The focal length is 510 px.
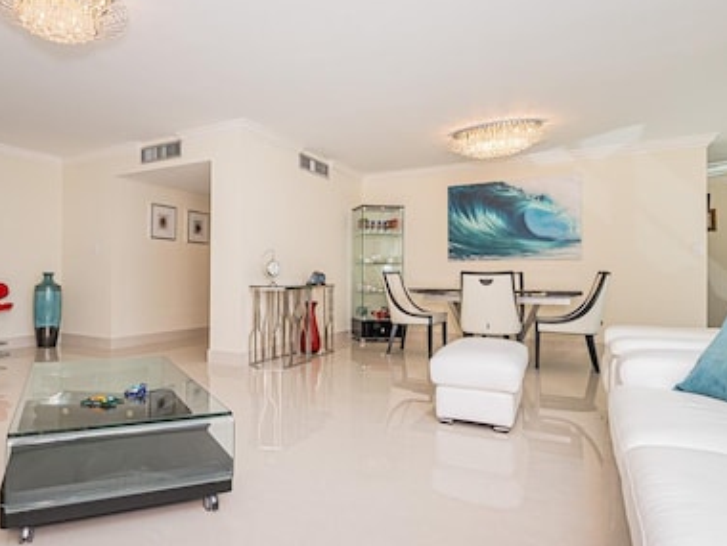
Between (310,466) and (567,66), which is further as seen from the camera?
(567,66)

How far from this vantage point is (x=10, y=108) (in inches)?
155

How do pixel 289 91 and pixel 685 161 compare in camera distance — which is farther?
pixel 685 161

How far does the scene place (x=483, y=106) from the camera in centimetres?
473

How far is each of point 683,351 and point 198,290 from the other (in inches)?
226

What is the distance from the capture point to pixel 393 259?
7.35m

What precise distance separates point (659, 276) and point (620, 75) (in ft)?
10.1

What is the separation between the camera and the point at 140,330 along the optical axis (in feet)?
19.3

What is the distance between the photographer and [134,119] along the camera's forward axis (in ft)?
14.7

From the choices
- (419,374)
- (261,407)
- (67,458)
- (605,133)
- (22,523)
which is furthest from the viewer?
(605,133)

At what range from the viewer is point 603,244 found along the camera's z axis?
21.9 feet

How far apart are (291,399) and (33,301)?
153 inches

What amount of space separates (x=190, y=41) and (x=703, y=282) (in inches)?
234

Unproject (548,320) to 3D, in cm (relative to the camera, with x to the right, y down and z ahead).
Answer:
(164, 44, 519)

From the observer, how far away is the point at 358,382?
4281mm

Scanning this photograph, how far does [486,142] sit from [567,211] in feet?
6.71

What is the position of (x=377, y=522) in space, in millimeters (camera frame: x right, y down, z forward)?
(27, 883, 1872)

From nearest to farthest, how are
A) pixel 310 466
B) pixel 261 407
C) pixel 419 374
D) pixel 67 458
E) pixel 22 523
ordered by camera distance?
pixel 22 523 → pixel 67 458 → pixel 310 466 → pixel 261 407 → pixel 419 374

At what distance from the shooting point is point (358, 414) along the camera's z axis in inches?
129

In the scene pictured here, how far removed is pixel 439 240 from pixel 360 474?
525 centimetres

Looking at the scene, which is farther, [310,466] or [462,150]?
[462,150]

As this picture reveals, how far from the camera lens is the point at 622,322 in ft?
22.1

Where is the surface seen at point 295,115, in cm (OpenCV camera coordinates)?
(-68, -149, 470)
